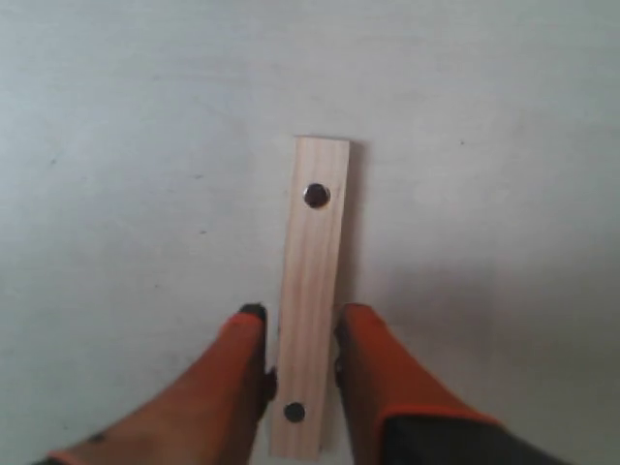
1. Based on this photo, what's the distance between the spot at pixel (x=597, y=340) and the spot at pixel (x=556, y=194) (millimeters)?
51 mm
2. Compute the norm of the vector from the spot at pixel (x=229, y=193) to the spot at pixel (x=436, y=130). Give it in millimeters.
69 mm
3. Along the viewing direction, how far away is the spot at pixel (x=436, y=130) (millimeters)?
149 mm
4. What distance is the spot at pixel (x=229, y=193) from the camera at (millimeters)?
157 mm
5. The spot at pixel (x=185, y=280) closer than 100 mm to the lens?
No
